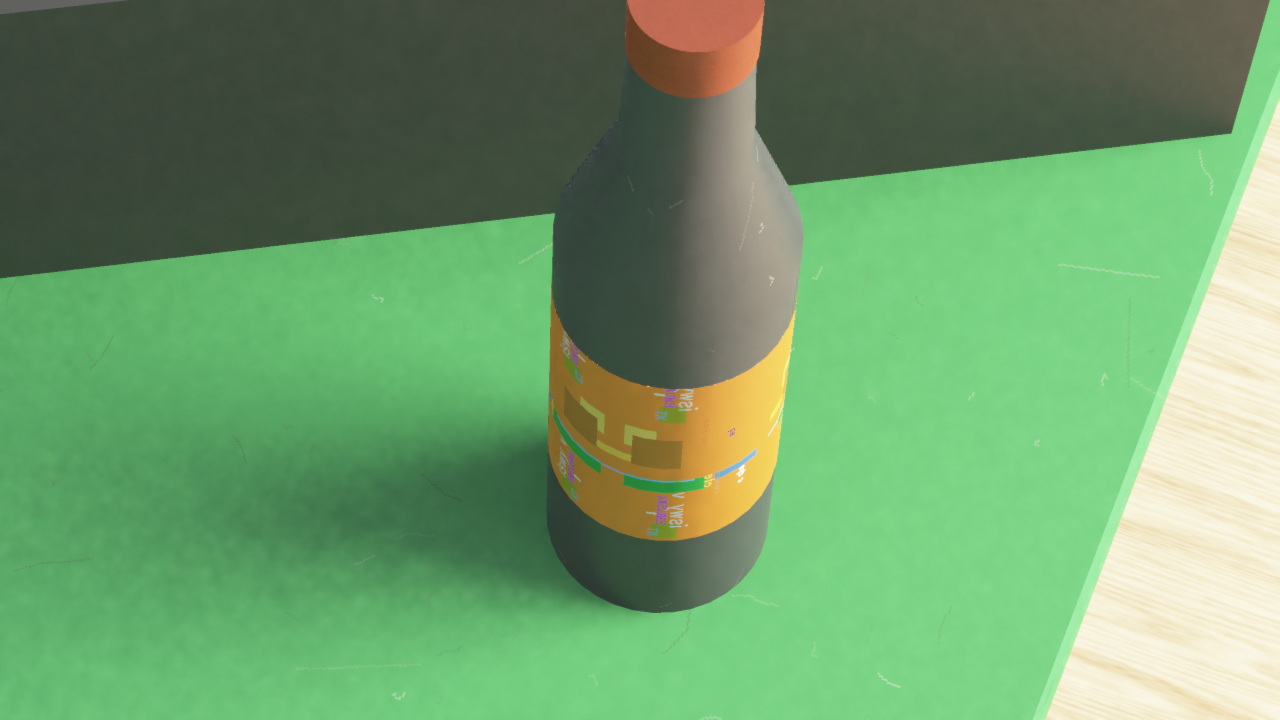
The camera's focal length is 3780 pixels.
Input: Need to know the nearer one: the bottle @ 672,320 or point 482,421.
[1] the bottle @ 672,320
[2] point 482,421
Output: 1
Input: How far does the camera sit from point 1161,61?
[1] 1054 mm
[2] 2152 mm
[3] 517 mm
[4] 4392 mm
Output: 1
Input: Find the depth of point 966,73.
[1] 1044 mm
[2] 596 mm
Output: 1
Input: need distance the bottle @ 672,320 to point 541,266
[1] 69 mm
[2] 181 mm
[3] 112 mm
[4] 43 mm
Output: 2
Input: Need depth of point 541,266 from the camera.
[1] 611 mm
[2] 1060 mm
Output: 2
